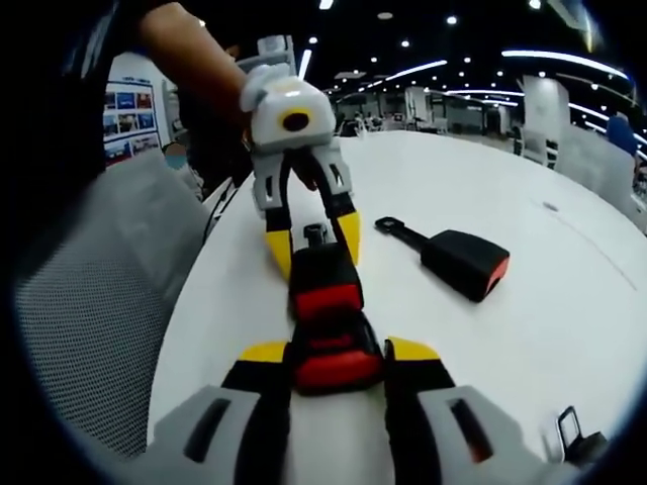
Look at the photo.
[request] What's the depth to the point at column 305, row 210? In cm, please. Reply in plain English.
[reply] Close to 32.2 cm.
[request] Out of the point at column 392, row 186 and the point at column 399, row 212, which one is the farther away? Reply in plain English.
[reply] I'd go with the point at column 392, row 186.
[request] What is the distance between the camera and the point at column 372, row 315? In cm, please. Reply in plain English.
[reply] Looks like 14.9 cm.
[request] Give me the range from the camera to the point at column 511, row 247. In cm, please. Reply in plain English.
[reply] 18.0 cm from the camera.
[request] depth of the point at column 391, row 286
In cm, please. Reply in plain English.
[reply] The point at column 391, row 286 sits about 16.9 cm away.
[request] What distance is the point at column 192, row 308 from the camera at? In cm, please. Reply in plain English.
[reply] Close to 17.4 cm.
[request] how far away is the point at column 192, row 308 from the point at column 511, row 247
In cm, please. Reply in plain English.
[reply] Roughly 34.9 cm in a straight line.
